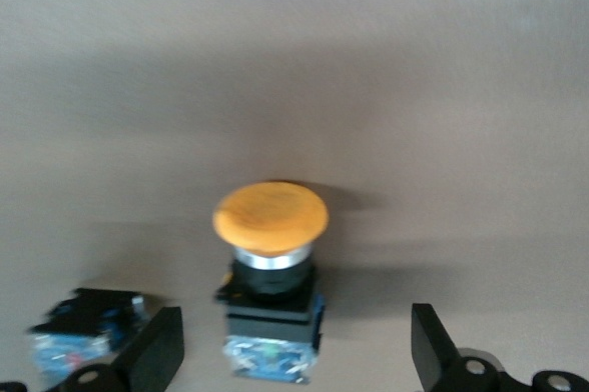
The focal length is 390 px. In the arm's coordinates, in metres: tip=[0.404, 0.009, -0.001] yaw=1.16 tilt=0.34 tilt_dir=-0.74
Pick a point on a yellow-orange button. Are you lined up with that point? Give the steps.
Yellow-orange button: pixel (267, 218)
Spot straight below the gripper: (299, 313)
Offset right in the image: about -0.005 m
Offset up in the image: about 0.054 m
Image right, in the arm's axes = (cos(yaw), sin(yaw)) = (cos(1.16), sin(1.16)) = (0.399, 0.917)
Image up, in the arm's axes = (-sin(yaw), cos(yaw)) = (-0.917, 0.399)
Move = offset right * image right + offset up * image up = -0.005 * (0.399, 0.917) + 0.054 * (-0.917, 0.399) = (-0.052, 0.017) m
Target = tip + move = (0.404, 0.009) + (-0.052, 0.017) = (0.352, 0.026) m
Distance to move = sqrt((-0.052)^2 + 0.017^2) = 0.055 m
Lined up (within 0.02 m)? 0.055 >= 0.02, so no
